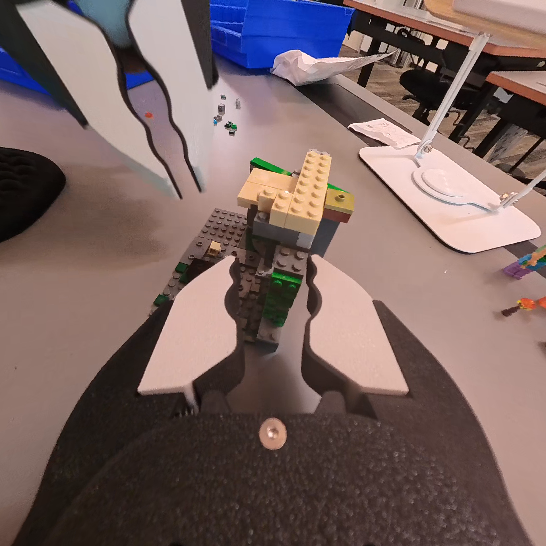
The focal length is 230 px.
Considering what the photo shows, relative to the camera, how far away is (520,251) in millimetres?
272

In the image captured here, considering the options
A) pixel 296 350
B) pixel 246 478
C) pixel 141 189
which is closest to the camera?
pixel 246 478

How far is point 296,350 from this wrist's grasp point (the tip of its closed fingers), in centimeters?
7.2

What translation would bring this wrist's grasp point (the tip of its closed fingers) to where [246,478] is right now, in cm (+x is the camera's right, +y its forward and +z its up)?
(-0.5, -10.1, -4.7)

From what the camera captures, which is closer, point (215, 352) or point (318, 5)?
point (215, 352)

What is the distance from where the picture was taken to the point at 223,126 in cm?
36.0

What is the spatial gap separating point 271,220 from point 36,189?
24.1 centimetres

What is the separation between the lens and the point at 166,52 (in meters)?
0.11

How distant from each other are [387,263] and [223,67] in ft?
1.95

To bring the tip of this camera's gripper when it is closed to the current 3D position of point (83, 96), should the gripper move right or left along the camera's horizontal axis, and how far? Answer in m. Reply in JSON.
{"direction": "left", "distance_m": 0.092}

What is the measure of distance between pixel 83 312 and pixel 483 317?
13.05 inches

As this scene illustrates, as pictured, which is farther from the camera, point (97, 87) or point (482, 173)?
point (482, 173)

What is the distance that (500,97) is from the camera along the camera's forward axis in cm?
138.4

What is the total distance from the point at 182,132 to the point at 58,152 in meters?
0.25

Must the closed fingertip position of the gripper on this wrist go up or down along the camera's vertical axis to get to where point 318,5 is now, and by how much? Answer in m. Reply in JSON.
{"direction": "up", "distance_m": 0.546}

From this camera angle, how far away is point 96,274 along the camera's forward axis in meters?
0.18

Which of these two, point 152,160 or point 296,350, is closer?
point 152,160

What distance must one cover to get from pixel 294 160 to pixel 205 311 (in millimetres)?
302

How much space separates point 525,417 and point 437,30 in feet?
6.27

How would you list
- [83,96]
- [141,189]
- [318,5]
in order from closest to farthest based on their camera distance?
[83,96]
[141,189]
[318,5]

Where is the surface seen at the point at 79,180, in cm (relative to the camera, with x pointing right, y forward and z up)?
(-20.7, 24.4, 9.8)

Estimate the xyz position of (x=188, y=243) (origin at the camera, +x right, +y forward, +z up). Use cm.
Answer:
(-7.9, 21.4, 2.8)

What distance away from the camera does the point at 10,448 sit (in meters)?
0.12

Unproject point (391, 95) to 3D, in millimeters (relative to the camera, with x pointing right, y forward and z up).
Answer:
(1524, 2954, 2286)

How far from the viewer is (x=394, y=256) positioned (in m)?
0.24

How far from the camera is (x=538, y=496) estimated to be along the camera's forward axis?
0.14m

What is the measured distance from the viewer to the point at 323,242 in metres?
0.16
